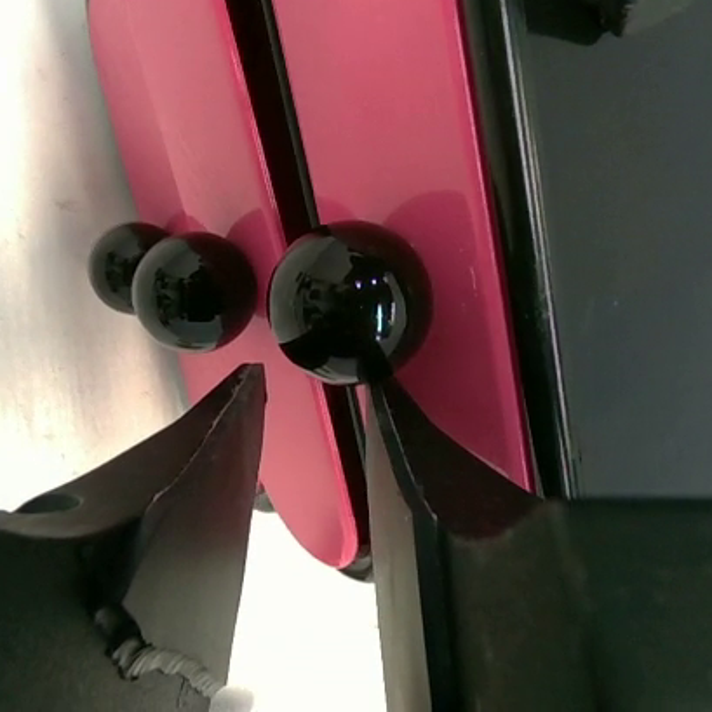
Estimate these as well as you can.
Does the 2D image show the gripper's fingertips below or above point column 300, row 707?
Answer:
In the 2D image, the gripper's fingertips are above point column 300, row 707.
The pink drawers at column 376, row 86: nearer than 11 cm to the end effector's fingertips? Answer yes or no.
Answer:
yes
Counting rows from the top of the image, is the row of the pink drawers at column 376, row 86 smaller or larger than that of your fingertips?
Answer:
The row number is smaller for the pink drawers at column 376, row 86.
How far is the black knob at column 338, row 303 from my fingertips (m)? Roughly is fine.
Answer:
Distance is 0.03 m.
